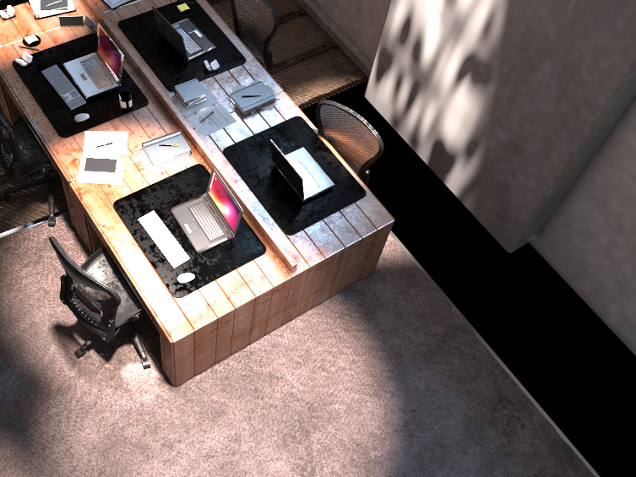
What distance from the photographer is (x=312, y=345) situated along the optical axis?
537 cm

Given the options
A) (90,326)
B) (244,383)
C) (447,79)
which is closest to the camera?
(90,326)

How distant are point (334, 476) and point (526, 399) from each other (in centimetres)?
151

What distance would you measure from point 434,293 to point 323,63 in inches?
98.6

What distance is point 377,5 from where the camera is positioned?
21.0 ft

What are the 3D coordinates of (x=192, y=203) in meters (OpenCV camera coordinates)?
(-0.83, -0.24, 4.97)

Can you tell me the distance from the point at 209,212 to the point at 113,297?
94 centimetres

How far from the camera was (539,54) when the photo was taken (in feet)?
15.5

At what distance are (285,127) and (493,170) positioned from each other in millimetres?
1588

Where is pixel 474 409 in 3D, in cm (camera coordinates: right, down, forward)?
(109, 119, 528)

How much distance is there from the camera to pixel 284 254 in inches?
188

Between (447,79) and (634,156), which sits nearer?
(634,156)

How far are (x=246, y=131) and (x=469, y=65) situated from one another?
5.44 ft

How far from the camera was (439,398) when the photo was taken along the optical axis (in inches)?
208

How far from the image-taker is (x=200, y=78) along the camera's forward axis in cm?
561

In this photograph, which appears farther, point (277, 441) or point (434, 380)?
point (434, 380)

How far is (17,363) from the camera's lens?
16.4ft

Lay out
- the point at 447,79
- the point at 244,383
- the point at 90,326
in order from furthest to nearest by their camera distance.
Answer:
the point at 447,79 > the point at 244,383 > the point at 90,326

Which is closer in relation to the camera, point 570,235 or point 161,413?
point 161,413

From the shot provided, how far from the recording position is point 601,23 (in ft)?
13.9

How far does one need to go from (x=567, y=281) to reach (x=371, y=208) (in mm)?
1878

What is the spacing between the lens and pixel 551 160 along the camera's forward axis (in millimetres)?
5056

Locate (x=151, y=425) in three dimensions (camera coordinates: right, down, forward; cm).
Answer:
(-109, 122, 491)
